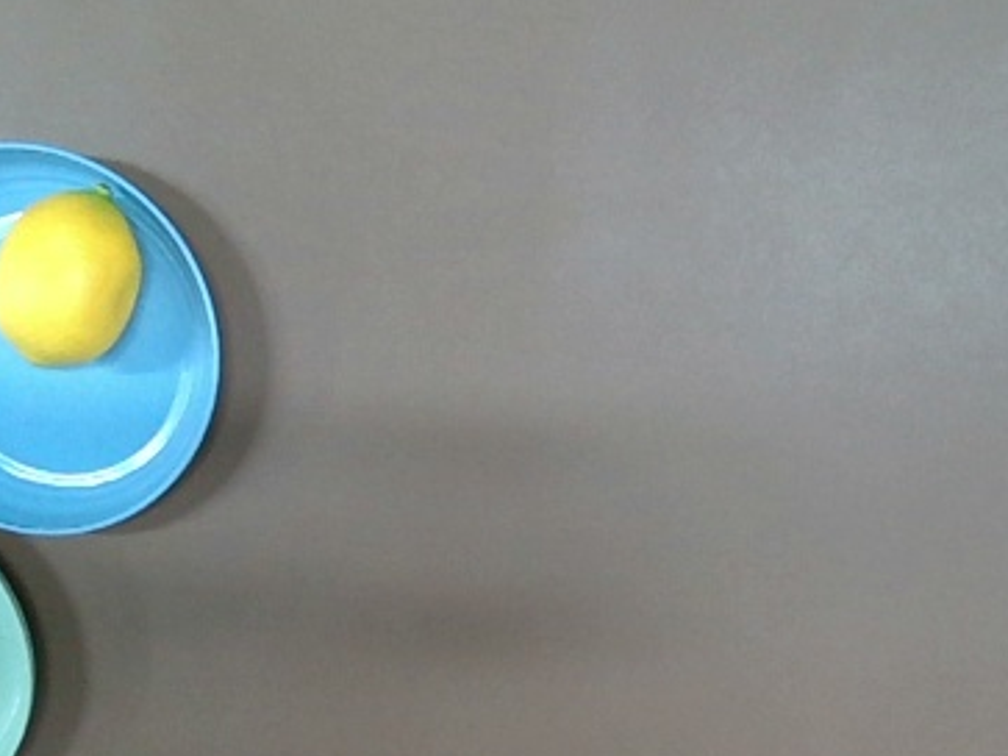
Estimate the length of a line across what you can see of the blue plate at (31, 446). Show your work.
True size: about 20.1 cm
Edges: (30, 145), (30, 532)
Size in pixels = 532 - 145 = 387 px
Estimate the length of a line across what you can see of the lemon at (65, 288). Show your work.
True size: about 8.2 cm
Edges: (65, 193), (65, 365)
Size in pixels = 365 - 193 = 172 px
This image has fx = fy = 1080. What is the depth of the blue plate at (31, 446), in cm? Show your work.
Depth = focal length * true size / size in pixels = 1080 * 20.1 / 387 = 56.1 cm
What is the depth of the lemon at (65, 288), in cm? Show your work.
Depth = focal length * true size / size in pixels = 1080 * 8.2 / 172 = 51.5 cm
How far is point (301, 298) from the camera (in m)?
0.565
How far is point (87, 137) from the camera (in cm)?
55.7
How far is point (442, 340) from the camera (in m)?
0.565
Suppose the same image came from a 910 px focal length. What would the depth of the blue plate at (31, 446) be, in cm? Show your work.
Depth = focal length * true size / size in pixels = 910 * 20.1 / 387 = 47.3 cm
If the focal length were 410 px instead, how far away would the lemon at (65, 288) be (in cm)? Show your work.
Depth = focal length * true size / size in pixels = 410 * 8.2 / 172 = 19.5 cm
